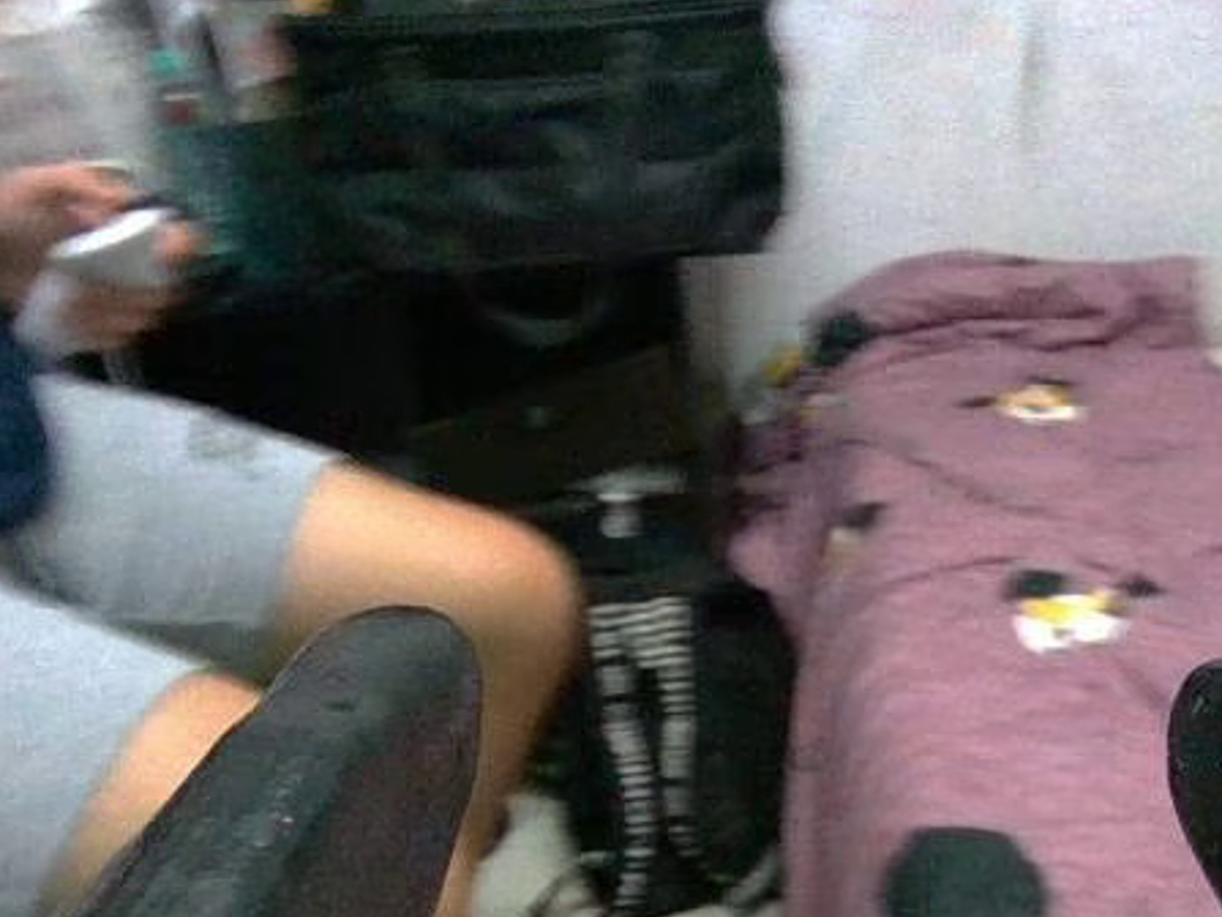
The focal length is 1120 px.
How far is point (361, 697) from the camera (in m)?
0.080
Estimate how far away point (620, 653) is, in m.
1.130
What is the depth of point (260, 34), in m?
1.107
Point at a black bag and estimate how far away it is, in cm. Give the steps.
Position in the image: (527, 132)
Opposite edges: (303, 157), (778, 108)
Apparent size = sqrt((778 - 303)**2 + (157 - 108)**2) = 478 px
Physical size ~ 42.9 cm
Depth = focal length * physical size / apparent size = 1120 * 42.9 / 478 = 100.5 cm
